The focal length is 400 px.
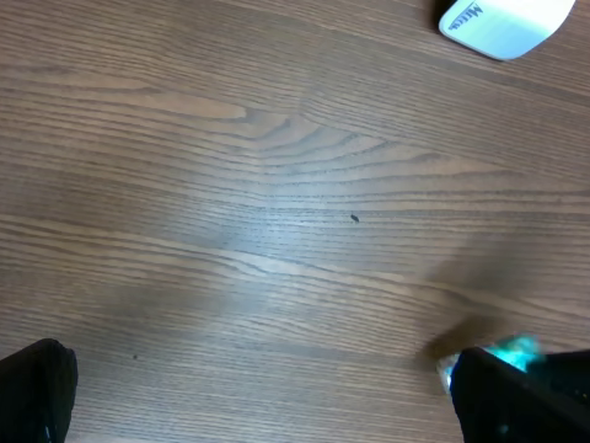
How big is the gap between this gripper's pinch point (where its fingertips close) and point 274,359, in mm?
261

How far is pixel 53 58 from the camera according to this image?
30.2 cm

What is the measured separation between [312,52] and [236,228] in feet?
0.561

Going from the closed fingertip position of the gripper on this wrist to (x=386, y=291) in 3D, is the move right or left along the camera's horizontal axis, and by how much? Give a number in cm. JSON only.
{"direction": "right", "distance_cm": 9.1}

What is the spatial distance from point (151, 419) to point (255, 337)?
10.6 centimetres

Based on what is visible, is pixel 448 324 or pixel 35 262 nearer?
pixel 35 262

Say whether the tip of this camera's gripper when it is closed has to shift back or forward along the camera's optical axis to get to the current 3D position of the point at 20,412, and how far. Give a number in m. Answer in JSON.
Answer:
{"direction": "back", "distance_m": 0.021}

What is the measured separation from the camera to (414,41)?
0.384m

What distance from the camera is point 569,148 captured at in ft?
1.394

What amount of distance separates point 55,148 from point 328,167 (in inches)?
8.93

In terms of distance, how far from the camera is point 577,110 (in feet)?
1.408

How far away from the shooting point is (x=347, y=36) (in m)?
0.367

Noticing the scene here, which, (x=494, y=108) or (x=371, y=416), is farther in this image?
(x=494, y=108)

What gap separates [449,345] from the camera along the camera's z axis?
1.260 ft

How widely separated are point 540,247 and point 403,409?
207 millimetres

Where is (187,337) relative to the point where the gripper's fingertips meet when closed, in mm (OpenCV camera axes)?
(-80, 62, 228)

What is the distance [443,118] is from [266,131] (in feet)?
0.562

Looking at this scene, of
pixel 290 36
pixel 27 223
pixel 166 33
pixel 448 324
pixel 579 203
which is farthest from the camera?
pixel 579 203

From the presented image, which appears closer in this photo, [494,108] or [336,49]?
[336,49]

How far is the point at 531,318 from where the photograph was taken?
0.408m

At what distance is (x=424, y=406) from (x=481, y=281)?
0.422ft

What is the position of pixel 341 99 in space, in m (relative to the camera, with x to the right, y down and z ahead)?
(0.040, -0.110, 0.364)

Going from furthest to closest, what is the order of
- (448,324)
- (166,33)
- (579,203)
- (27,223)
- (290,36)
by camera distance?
(579,203)
(448,324)
(290,36)
(166,33)
(27,223)

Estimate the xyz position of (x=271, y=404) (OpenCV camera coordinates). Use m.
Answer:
(-0.021, 0.156, 0.339)

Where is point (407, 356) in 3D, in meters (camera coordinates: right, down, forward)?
(0.102, 0.123, 0.373)

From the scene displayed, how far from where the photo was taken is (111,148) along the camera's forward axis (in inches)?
12.27

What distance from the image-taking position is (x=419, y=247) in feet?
1.243
